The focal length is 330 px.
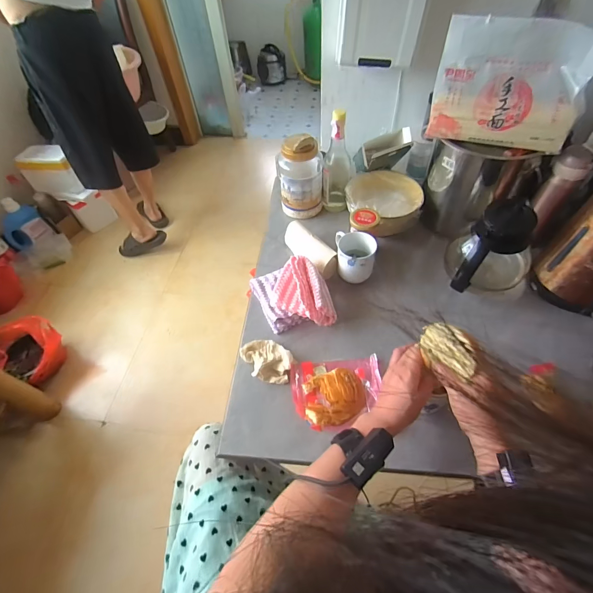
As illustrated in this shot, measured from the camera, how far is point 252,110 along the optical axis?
231.7cm

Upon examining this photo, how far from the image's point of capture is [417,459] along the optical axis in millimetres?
536

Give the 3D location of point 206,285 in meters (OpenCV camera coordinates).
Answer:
(-0.399, -0.050, 1.481)

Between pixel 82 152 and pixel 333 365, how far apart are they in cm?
131.2

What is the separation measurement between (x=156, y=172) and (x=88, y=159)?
2.233ft

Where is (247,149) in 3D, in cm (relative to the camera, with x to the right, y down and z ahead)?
(-30.5, -91.4, 207.8)

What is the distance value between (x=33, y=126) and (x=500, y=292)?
6.839 ft

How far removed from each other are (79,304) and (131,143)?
781 mm

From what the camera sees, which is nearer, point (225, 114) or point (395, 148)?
point (395, 148)

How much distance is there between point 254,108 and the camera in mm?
2318

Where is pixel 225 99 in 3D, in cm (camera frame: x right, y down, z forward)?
(-42.7, -117.9, 199.2)

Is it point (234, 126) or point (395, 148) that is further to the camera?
point (234, 126)

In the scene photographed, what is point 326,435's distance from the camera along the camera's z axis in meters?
0.55

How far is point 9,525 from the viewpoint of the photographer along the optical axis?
3.574 feet

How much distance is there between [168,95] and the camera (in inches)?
74.52

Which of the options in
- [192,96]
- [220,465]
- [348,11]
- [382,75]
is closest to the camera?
[220,465]

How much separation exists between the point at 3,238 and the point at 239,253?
106.4 centimetres

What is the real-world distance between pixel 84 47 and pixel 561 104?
1.39 metres

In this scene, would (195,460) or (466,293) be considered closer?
(195,460)

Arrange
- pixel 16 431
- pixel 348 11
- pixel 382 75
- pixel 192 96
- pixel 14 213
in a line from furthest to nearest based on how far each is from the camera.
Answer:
1. pixel 192 96
2. pixel 14 213
3. pixel 16 431
4. pixel 382 75
5. pixel 348 11

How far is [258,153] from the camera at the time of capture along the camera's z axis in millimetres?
2038

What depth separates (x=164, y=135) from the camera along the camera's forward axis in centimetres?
200.8

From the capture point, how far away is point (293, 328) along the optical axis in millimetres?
681
